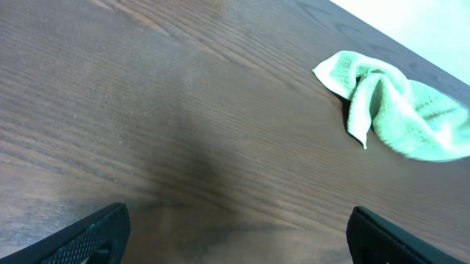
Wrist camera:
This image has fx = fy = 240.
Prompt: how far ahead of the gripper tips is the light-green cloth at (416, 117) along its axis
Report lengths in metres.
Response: 0.243 m in the pointing direction.

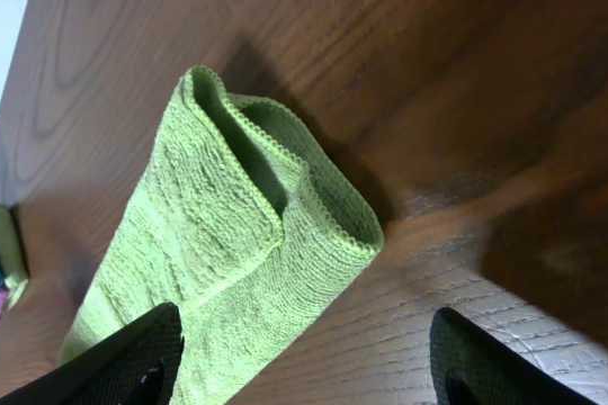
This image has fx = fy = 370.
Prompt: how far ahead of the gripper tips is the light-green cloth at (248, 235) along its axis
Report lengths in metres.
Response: 0.058 m in the pointing direction.

